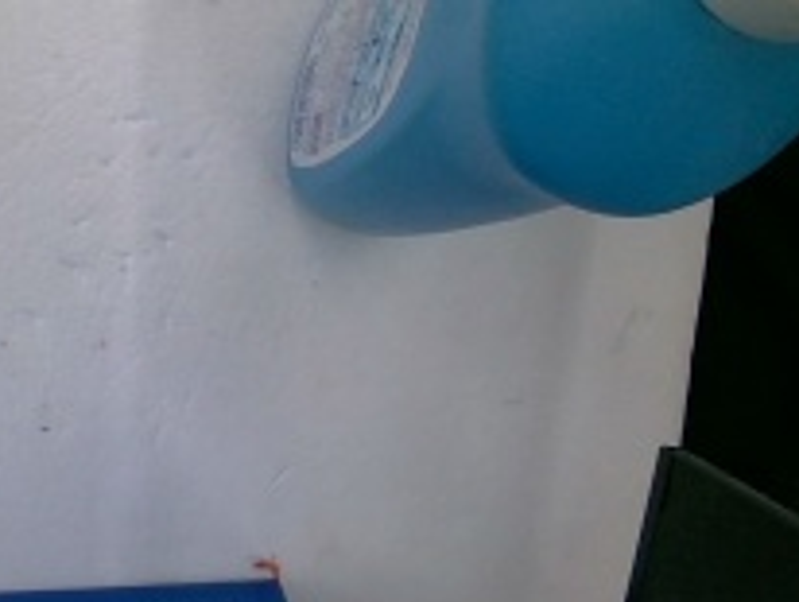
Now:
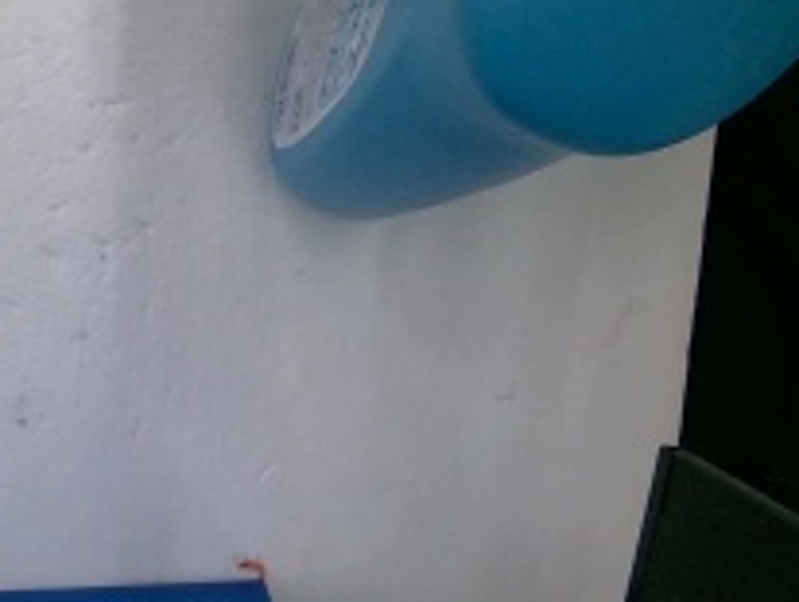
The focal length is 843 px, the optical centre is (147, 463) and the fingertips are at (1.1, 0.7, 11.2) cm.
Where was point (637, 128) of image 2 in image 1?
[642, 194]
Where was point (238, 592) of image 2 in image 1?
[254, 592]
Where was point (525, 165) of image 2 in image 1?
[534, 207]
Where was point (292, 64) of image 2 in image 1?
[311, 85]
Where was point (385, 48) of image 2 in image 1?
[411, 97]
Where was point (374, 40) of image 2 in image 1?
[399, 85]
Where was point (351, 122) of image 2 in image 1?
[372, 160]
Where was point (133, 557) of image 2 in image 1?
[152, 558]
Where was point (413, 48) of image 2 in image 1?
[438, 104]
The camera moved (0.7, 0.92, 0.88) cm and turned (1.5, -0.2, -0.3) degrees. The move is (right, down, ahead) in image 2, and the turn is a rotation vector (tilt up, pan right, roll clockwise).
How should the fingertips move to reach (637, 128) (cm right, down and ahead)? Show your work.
In image 1: (642, 194)
Lens distortion: small
Corrected for the turn = (642, 194) rotated by (-1.5, 0.2, 0.3) degrees = (643, 220)
Shift in y = 220 - 128 = 92 px
Pixels from centre = 220 - 463 = -243 px
Depth = (focal length · move down - pixels from centre · move ahead) / shift = (843 · 0.92 - (-243) · 0.88) / 92 = (775.56 - (-213.84)) / 92 = 989.4 / 92 = 10.8 cm
Right of the camera = (x - centre x) · depth / focal length = (637 - 147) · 10.8 / 843 = 6.3 cm
Down from the camera = (y - centre y) · depth / focal length = (128 - 463) · 10.8 / 843 = -4.3 cm
Offset = (right, down, depth) - fingertips = (6.3, -4.3, 10.8) - (1.1, 0.7, 11.2) = (5.2, -5.0, -0.4) cm
Would the fingertips close on that exact spot? no
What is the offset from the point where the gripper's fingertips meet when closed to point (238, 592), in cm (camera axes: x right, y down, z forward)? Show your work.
In image 1: (254, 592)
Lens distortion: small
Corrected for the turn = (254, 592) rotated by (-1.5, 0.2, 0.3) degrees = (257, 615)
Shift in y = 615 - 592 = 23 px
Pixels from centre = 615 - 463 = 152 px
Depth = (focal length · move down - pixels from centre · move ahead) / shift = (843 · 0.92 - 152 · 0.88) / 23 = (775.56 - 133.76) / 23 = 641.8 / 23 = 27.9 cm
Right of the camera = (x - centre x) · depth / focal length = (238 - 147) · 27.9 / 843 = 3.0 cm
Down from the camera = (y - centre y) · depth / focal length = (592 - 463) · 27.9 / 843 = 4.3 cm
Offset = (right, down, depth) - fingertips = (3.0, 4.3, 27.9) - (1.1, 0.7, 11.2) = (1.9, 3.6, 16.7) cm
Would the fingertips close on that exact spot? no
